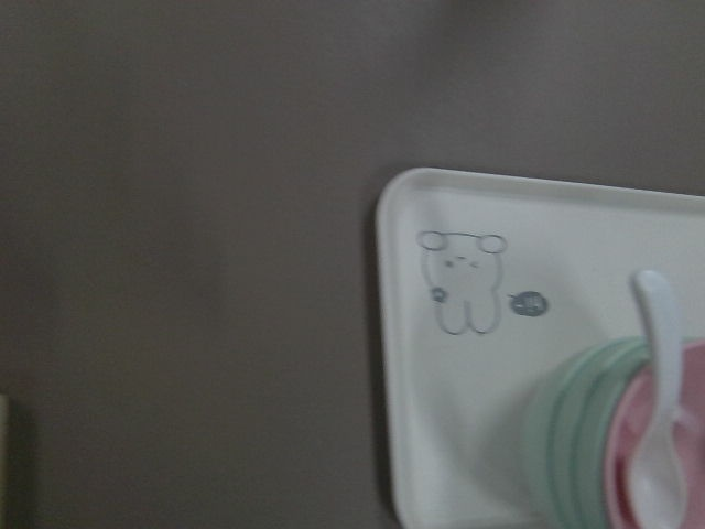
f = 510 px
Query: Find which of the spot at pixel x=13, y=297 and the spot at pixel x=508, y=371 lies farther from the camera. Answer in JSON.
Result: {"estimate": "spot at pixel x=508, y=371"}
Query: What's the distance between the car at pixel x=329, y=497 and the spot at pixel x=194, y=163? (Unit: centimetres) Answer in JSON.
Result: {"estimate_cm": null}
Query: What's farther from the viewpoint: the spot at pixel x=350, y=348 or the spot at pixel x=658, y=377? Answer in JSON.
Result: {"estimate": "spot at pixel x=350, y=348"}
